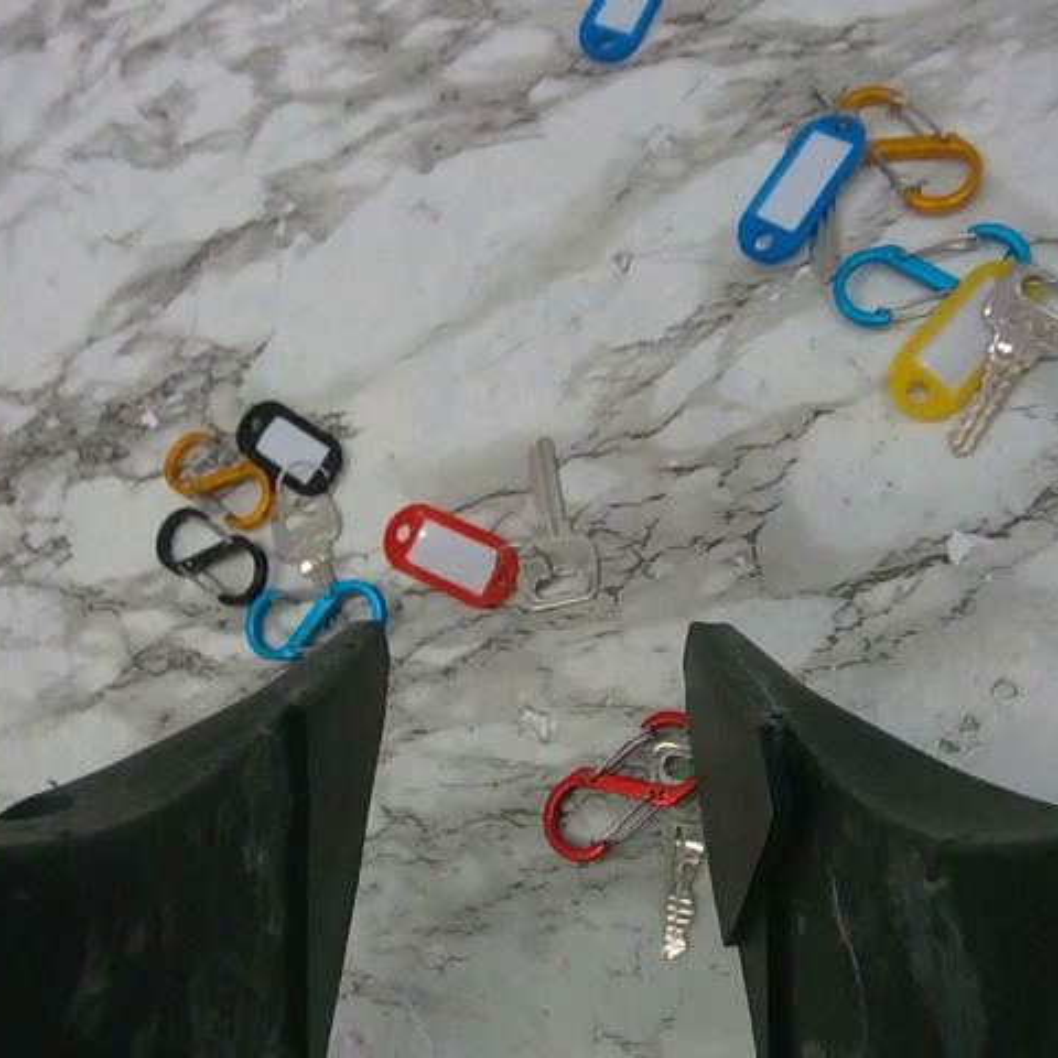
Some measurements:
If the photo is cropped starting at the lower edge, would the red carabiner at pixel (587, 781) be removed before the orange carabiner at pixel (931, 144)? yes
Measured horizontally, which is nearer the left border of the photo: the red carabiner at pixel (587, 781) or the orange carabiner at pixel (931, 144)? the red carabiner
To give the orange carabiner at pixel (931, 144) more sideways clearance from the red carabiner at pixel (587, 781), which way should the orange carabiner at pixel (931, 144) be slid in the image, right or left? right
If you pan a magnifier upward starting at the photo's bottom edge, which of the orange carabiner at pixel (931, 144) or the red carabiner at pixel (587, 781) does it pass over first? the red carabiner
